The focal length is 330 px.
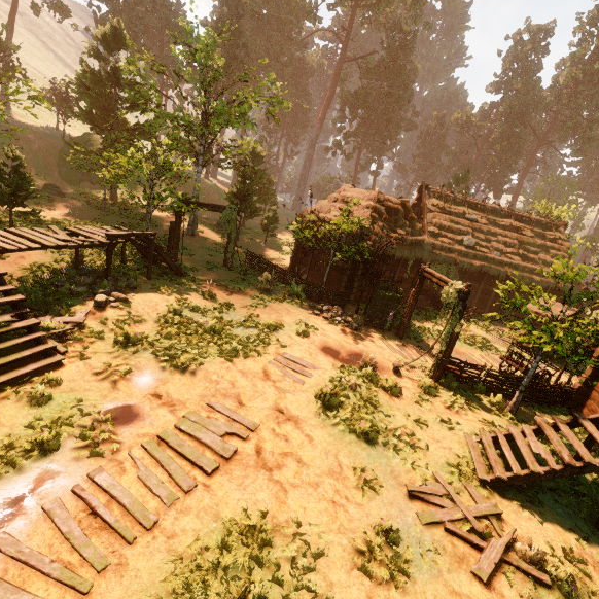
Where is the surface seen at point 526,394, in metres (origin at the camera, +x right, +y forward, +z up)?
(8.87, 12.70, -3.73)

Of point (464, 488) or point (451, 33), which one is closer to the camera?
point (464, 488)

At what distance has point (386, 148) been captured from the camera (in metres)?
59.0

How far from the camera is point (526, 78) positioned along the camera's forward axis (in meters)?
50.2

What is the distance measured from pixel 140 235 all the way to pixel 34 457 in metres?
9.05

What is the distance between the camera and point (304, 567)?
5081 millimetres

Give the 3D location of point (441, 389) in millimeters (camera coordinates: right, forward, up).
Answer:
(5094, 11737, -3246)

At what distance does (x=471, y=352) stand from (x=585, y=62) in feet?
214

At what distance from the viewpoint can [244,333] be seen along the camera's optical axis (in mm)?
12003

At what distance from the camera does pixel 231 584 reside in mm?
4527

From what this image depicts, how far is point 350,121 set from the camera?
179 feet

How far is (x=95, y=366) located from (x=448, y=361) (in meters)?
11.3

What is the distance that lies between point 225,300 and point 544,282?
22504 millimetres

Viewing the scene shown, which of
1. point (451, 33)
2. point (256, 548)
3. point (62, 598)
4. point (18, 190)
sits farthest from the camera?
point (451, 33)

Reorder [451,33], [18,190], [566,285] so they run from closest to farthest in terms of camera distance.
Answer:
1. [18,190]
2. [566,285]
3. [451,33]

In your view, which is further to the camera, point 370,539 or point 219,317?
point 219,317

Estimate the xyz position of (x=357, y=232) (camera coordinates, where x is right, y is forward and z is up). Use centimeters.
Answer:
(318, 1798, 366)

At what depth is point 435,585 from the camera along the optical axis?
5316 mm

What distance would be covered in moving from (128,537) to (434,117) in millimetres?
70429

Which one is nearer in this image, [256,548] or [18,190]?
[256,548]

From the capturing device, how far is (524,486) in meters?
7.83

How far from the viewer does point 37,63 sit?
71.5m

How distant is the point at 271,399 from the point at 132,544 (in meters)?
4.26
